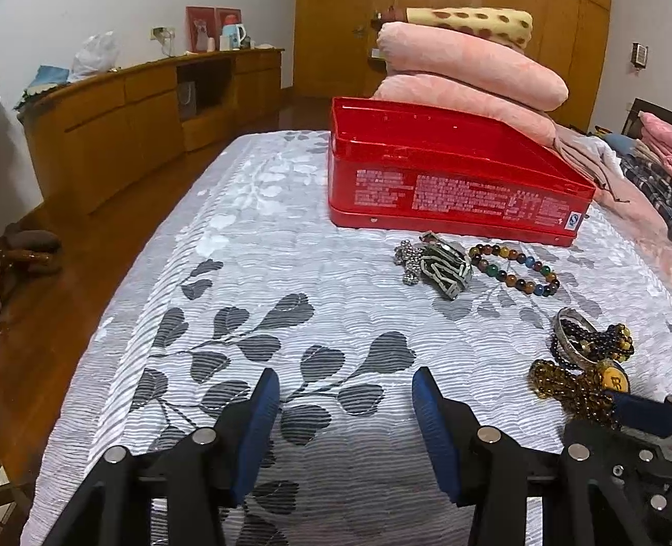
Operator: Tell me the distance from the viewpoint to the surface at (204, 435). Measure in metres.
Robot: 0.069 metres.
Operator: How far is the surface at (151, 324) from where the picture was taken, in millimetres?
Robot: 156 millimetres.
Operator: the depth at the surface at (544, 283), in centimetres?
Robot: 20.8 centimetres.
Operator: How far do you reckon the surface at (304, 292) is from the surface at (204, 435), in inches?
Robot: 4.8 inches.
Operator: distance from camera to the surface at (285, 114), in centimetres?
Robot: 258.3 centimetres.
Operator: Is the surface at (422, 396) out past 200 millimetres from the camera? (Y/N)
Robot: N.
